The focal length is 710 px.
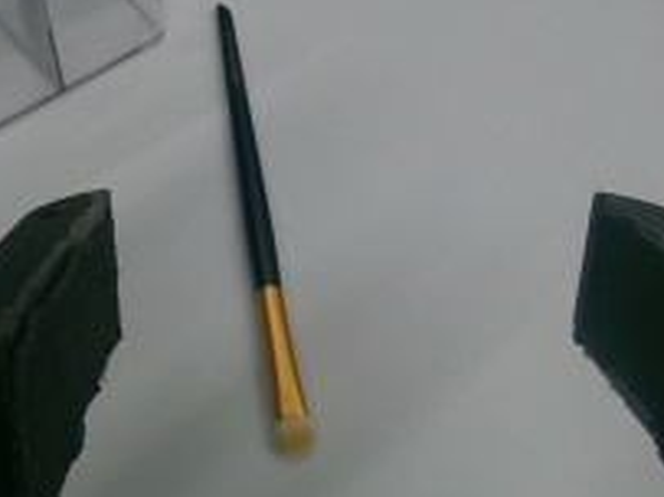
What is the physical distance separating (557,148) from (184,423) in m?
0.15

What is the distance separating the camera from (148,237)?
204 mm

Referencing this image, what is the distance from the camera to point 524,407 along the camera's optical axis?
20.4 centimetres

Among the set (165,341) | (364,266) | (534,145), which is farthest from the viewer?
(534,145)

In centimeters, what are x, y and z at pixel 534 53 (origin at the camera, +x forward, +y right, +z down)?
(26.3, 7.5, -7.2)

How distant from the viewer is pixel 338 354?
201 mm

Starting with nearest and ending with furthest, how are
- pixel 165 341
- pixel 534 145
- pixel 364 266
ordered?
pixel 165 341, pixel 364 266, pixel 534 145

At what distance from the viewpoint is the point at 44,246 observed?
3.20 inches

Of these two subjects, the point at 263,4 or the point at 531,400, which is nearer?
the point at 531,400

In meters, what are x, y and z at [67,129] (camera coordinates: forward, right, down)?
(0.214, -0.083, -0.037)

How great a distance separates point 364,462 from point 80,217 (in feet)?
0.40

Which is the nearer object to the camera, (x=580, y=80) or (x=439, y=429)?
(x=439, y=429)

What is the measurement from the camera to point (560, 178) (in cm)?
24.0

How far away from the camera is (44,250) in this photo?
81 mm

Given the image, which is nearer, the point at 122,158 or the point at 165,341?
the point at 165,341

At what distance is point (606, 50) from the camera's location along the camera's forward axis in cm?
27.0

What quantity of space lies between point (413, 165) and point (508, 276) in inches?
1.81

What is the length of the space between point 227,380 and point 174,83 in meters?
0.10

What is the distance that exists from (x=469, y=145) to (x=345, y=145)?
43mm

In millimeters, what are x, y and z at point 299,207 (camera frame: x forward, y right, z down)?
(218, -10, -13)

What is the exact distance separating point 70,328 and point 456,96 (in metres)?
0.19

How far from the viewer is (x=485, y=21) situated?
0.27m

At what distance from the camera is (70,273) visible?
0.266 ft
